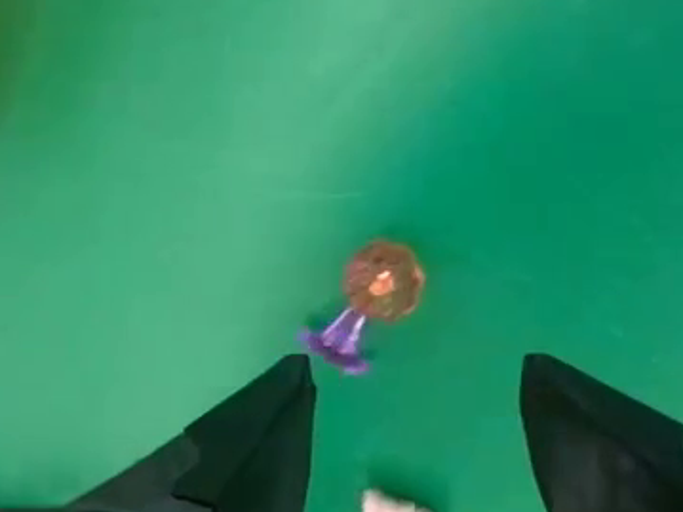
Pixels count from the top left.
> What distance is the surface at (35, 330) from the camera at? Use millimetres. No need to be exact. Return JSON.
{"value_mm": 186}
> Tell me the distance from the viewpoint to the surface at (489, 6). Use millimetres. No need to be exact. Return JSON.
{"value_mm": 144}
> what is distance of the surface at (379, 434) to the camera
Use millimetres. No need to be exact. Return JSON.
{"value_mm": 177}
